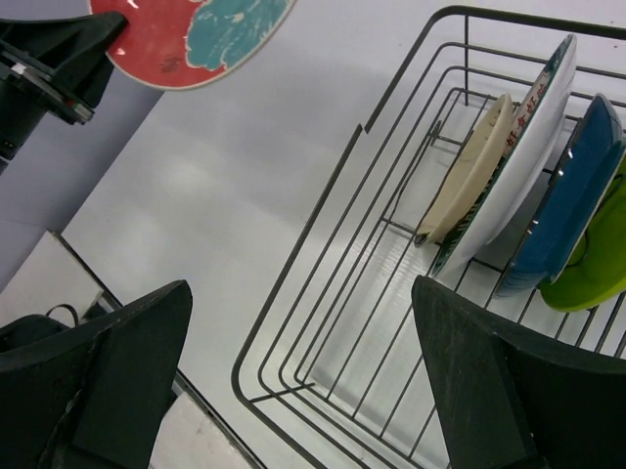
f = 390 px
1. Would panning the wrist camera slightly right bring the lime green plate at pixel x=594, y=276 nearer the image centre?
Yes
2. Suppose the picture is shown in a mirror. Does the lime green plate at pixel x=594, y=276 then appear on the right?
No
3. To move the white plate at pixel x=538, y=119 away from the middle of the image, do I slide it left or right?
Right
